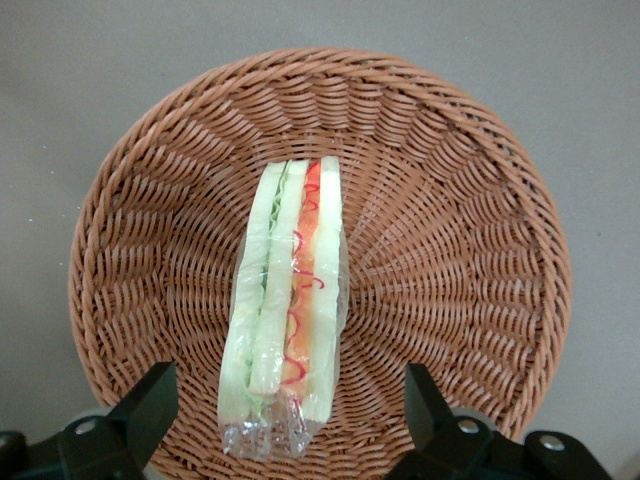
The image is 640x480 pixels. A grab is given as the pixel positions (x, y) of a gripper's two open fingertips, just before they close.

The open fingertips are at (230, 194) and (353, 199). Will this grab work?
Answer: No

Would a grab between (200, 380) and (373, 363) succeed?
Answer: Yes

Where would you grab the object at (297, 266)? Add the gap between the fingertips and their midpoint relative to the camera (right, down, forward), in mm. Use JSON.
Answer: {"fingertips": [[211, 318], [359, 318]], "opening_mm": 69, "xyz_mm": [-18, 34, 181]}

